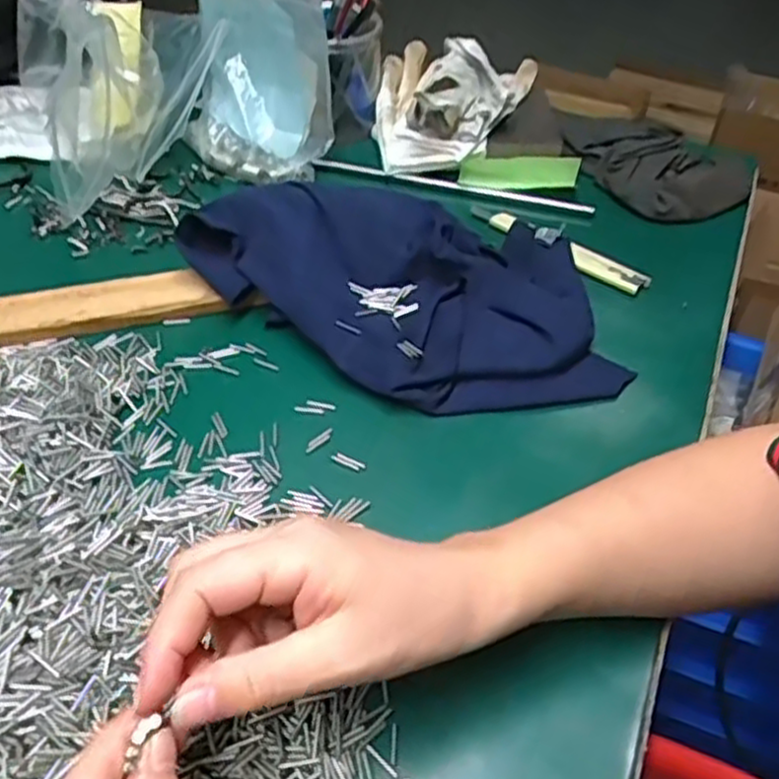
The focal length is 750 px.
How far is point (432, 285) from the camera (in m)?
0.48
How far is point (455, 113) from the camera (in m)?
0.62
